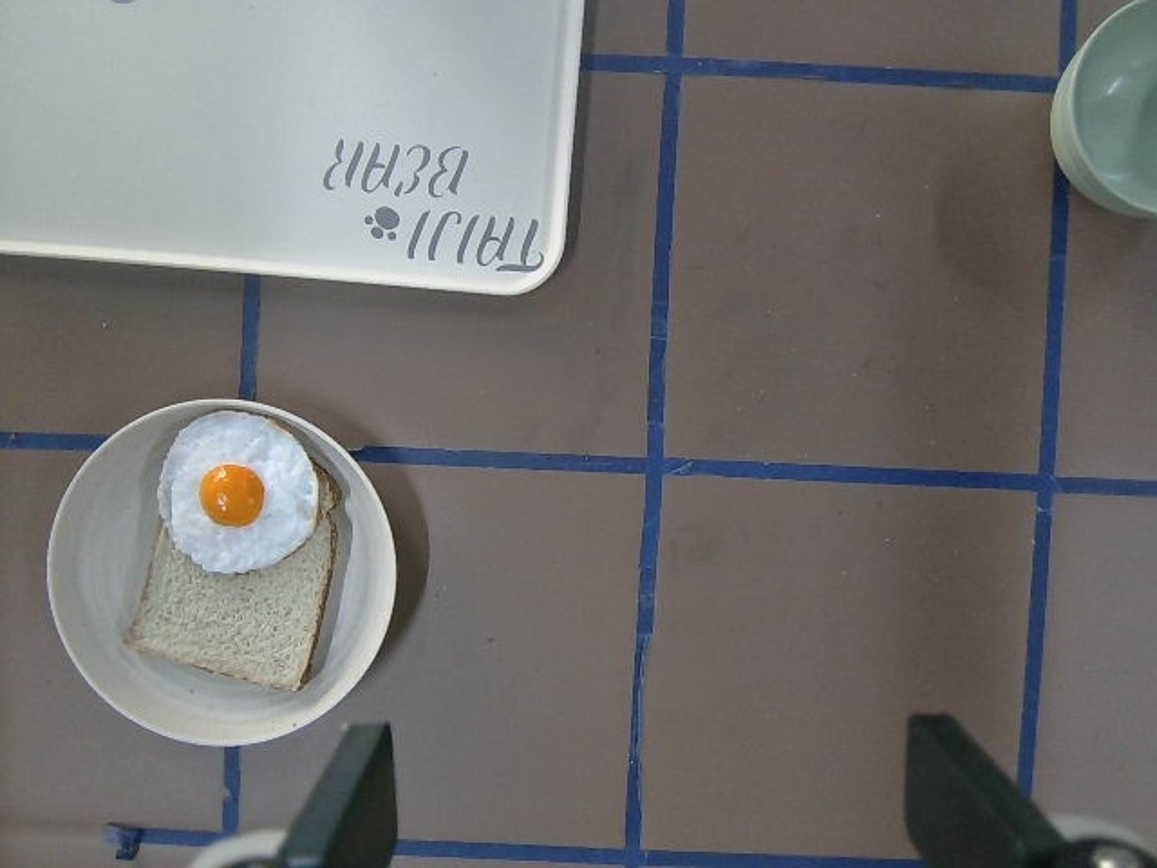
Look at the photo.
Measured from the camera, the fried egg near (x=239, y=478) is 472 mm away.
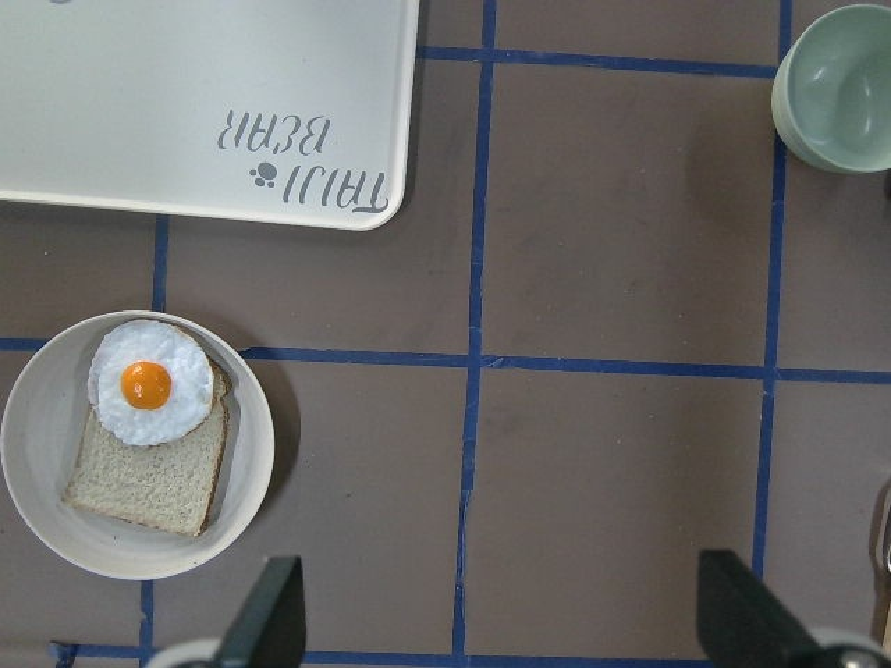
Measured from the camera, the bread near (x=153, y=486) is 484 mm away.
